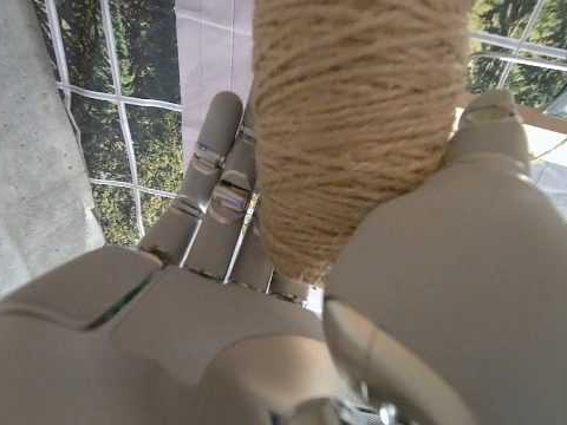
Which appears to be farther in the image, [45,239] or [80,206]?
[80,206]

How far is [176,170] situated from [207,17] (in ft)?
0.98

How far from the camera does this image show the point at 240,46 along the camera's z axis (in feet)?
1.64

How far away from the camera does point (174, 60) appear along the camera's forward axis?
0.52m

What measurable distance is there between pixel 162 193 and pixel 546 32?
0.80 m

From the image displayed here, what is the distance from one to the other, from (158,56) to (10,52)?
288mm

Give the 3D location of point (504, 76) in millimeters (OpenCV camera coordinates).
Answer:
(395, -224, 485)

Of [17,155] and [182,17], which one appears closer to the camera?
[182,17]

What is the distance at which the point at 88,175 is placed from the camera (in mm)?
643

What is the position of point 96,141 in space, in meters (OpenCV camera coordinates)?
(-0.429, -0.151, 0.597)

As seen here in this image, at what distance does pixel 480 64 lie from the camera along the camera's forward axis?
18.83 inches

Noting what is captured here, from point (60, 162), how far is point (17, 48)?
230 millimetres

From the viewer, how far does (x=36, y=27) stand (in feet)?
1.66

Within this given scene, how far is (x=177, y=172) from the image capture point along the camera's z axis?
2.055 ft

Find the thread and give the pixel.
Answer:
(350, 124)

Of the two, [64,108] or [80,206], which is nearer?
[64,108]

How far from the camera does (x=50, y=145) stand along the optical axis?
2.029ft

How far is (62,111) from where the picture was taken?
1.927 ft
